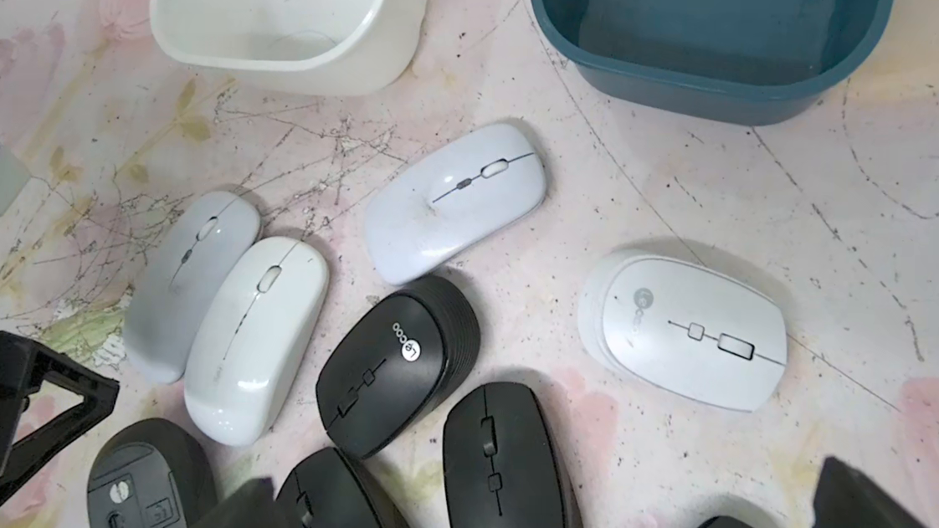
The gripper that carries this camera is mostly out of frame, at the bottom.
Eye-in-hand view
**Question:** my fingertips and the logo seen at [643, 299]: how far apart?
[A] 5.5 cm
[B] 9.8 cm
[C] 3.1 cm
[D] 17.6 cm
**Answer:** D

